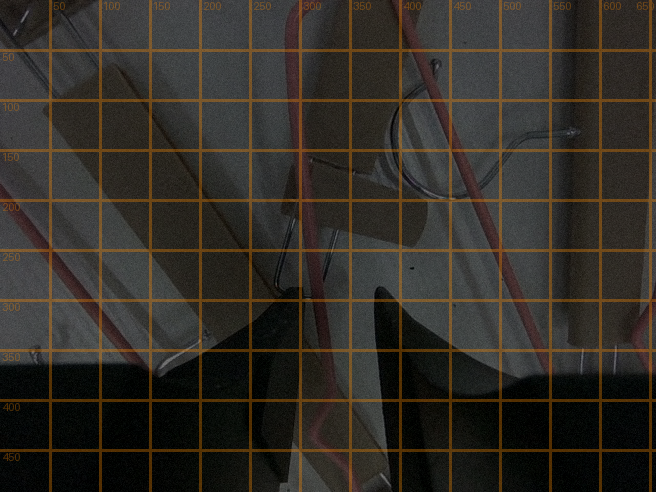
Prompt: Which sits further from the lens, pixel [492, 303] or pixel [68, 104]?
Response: pixel [492, 303]

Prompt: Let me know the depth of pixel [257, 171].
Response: 153 millimeters

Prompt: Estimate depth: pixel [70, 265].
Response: 149 millimeters

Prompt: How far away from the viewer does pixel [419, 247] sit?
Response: 170 millimeters

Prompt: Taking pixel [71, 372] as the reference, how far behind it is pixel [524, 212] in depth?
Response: 141 millimeters

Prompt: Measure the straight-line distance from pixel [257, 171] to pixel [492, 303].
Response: 119 millimeters

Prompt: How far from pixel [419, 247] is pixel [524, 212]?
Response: 50 millimeters

